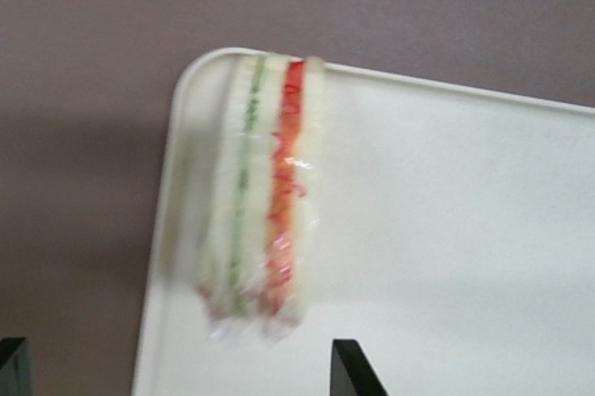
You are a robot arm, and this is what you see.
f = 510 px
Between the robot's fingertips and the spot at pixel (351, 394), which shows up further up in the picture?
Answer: the robot's fingertips
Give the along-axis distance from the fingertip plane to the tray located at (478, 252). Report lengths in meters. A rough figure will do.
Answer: 0.15 meters
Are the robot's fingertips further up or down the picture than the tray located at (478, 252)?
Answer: down
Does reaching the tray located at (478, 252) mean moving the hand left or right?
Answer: right
